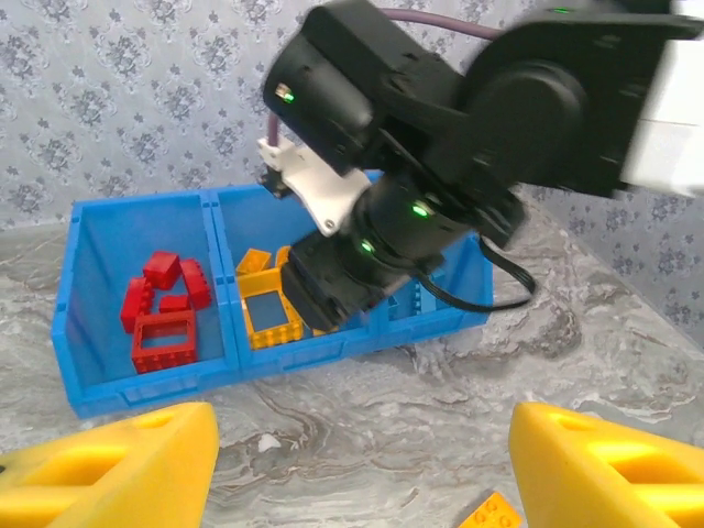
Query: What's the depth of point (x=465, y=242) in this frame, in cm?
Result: 53.8 cm
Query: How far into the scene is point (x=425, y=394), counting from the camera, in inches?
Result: 19.4 in
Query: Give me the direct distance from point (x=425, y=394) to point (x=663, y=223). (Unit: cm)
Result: 49.8 cm
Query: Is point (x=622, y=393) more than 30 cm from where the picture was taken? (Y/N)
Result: Y
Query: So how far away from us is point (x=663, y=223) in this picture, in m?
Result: 0.679 m
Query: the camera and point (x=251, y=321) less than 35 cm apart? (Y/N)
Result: N
